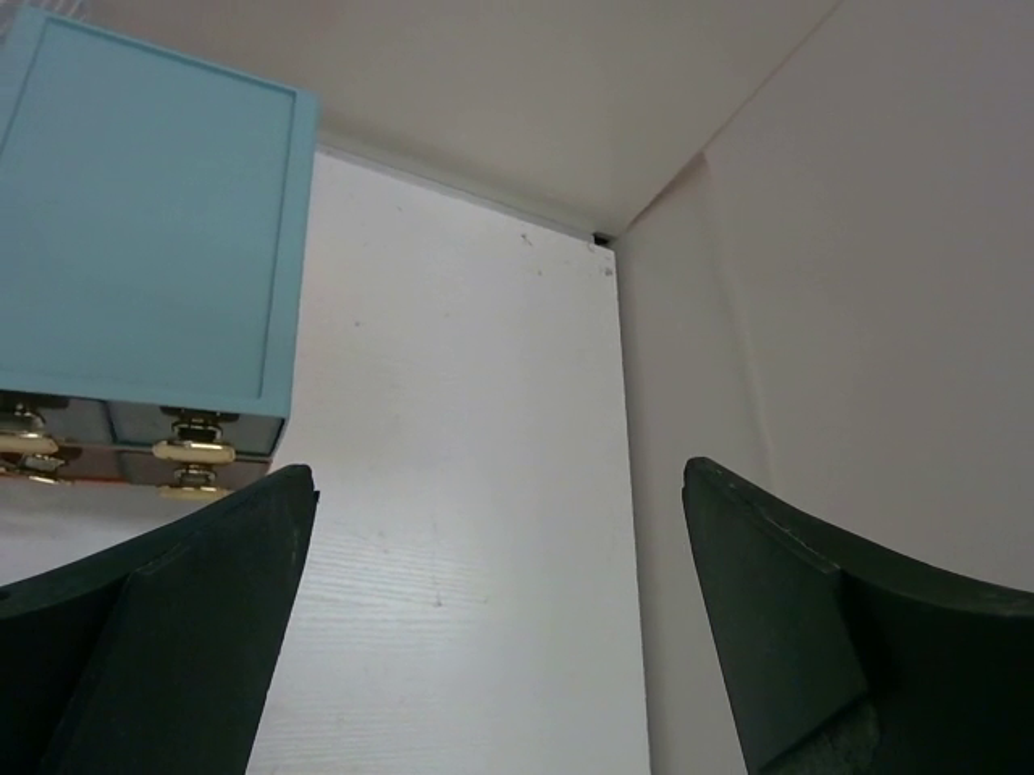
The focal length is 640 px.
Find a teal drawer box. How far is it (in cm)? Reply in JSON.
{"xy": [155, 165], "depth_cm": 34.8}
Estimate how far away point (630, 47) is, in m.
0.517
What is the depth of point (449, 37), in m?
0.511
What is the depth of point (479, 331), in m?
0.584
